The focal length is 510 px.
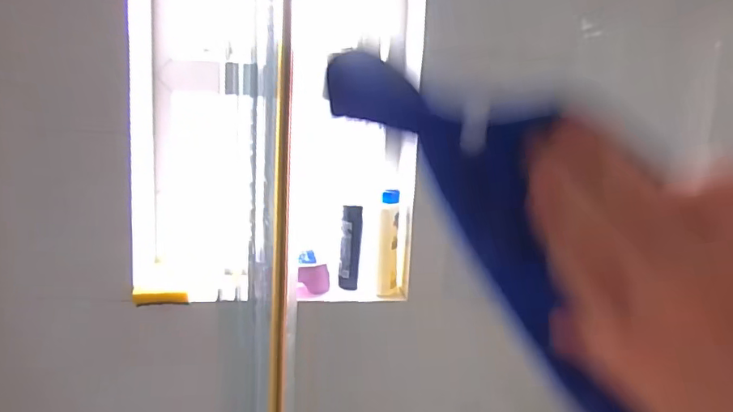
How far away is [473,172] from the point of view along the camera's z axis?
0.251 m

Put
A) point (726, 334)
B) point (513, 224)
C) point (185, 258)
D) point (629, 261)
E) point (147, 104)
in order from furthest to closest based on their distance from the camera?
point (185, 258) > point (147, 104) > point (513, 224) > point (629, 261) > point (726, 334)

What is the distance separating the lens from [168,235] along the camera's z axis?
1068 millimetres

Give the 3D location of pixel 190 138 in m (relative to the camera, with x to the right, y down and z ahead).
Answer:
(-0.377, -0.145, 1.080)

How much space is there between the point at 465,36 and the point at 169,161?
2.083 feet

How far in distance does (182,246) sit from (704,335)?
1059mm

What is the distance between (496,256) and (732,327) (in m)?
0.102

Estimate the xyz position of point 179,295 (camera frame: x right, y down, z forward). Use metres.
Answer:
(-0.337, 0.159, 0.919)

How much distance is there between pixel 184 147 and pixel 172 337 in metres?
0.537

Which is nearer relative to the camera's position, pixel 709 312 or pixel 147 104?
pixel 709 312

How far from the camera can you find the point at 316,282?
98.9 centimetres

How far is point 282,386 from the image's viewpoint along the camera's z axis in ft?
1.282

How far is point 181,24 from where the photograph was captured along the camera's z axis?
1021mm

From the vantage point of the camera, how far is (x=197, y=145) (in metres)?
1.097

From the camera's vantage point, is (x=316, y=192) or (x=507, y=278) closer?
(x=507, y=278)

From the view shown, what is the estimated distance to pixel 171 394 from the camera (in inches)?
52.17

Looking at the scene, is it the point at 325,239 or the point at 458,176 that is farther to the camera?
the point at 325,239

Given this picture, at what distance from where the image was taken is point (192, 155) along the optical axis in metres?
1.090

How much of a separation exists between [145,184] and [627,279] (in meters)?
0.972

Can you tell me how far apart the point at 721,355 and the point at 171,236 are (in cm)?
104.5

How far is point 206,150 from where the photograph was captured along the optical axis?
3.654ft

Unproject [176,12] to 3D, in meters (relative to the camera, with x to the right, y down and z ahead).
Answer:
(-0.387, -0.395, 1.015)

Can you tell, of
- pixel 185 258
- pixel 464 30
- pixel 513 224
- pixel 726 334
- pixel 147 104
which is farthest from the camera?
pixel 185 258
